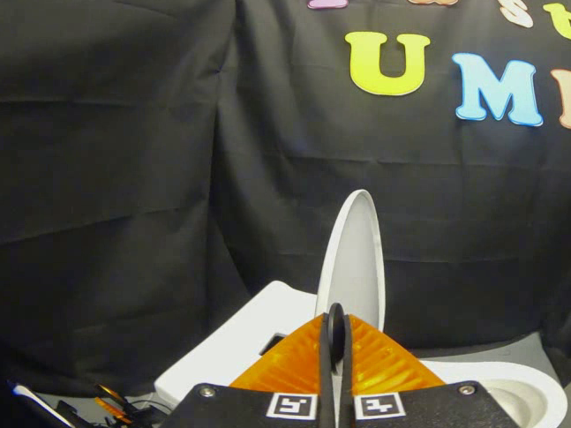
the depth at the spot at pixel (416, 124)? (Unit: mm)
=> 892 mm.
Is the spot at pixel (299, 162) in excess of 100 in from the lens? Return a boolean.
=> false
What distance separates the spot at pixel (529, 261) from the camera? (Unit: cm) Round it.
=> Roughly 82 cm.
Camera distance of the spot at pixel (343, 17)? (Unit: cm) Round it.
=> About 94 cm.
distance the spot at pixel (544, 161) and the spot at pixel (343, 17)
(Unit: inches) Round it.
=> It comes to 42 in.
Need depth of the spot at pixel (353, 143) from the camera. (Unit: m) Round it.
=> Close to 0.97 m.
